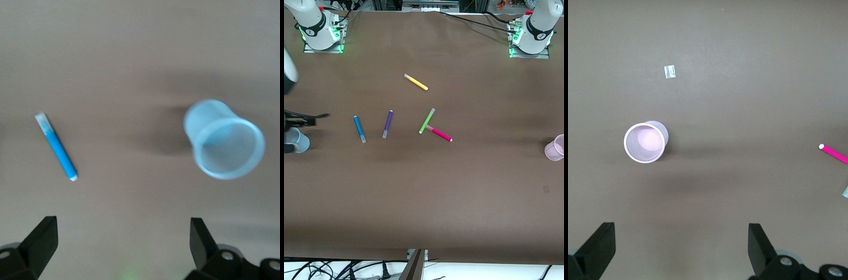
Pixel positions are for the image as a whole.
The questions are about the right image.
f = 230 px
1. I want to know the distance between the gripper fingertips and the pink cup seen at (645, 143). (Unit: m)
0.444 m
